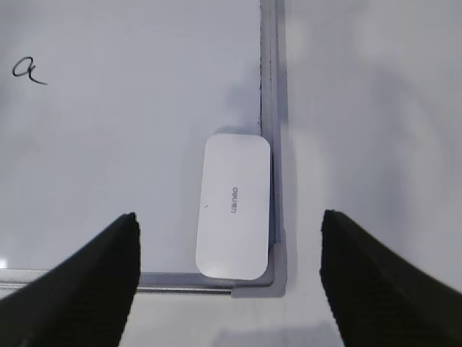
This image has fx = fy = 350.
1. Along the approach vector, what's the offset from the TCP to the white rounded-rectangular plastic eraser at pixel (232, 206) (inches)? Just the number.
6.5
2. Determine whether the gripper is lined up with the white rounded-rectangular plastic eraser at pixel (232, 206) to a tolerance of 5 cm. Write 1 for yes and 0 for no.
0
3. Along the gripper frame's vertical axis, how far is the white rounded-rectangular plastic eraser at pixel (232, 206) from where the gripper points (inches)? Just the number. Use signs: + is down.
3.6
